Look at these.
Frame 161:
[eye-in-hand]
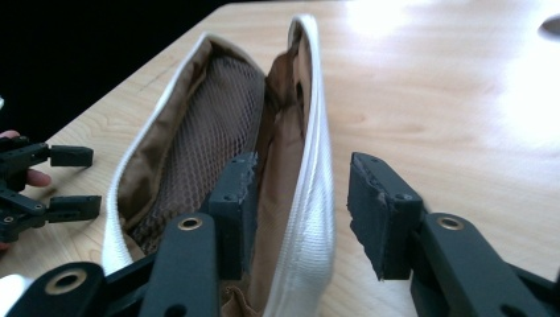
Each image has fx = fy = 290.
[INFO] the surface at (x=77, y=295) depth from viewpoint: 0.050 m
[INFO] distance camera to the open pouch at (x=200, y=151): 0.166 m
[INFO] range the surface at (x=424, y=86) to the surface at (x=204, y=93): 0.200 m
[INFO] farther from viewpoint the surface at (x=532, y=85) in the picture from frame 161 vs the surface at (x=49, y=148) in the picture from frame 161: the surface at (x=49, y=148) in the picture from frame 161
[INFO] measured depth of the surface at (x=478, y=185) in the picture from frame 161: 0.190 m
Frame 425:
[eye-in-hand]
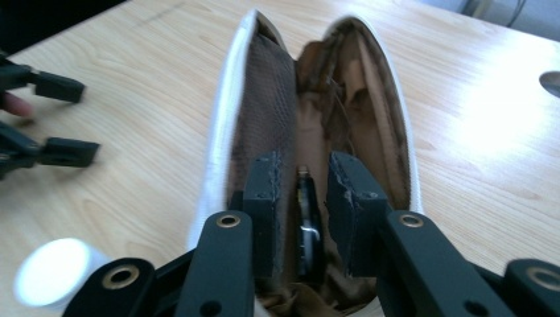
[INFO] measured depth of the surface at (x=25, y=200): 0.239 m
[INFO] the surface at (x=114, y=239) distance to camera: 0.217 m
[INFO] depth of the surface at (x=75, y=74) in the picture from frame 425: 0.334 m
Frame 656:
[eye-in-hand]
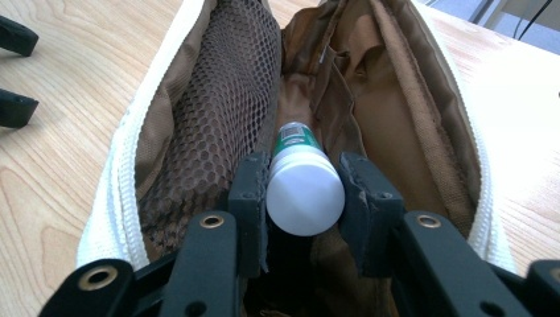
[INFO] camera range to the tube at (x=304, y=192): 0.088 m
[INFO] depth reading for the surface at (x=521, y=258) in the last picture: 0.170 m
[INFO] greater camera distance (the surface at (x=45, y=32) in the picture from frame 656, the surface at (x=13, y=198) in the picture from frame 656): the surface at (x=45, y=32) in the picture from frame 656
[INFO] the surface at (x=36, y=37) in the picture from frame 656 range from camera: 0.247 m
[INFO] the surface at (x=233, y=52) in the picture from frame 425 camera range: 0.178 m
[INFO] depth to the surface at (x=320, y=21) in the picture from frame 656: 0.206 m
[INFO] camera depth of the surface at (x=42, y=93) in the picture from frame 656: 0.226 m
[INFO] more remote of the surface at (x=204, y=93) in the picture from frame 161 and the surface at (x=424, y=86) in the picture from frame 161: the surface at (x=424, y=86) in the picture from frame 161
